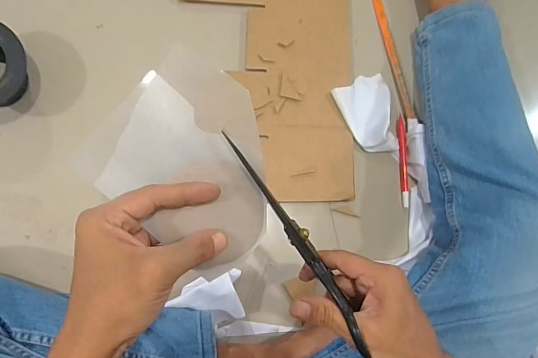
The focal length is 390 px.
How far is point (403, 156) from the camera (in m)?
0.56
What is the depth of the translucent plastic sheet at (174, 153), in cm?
29.5
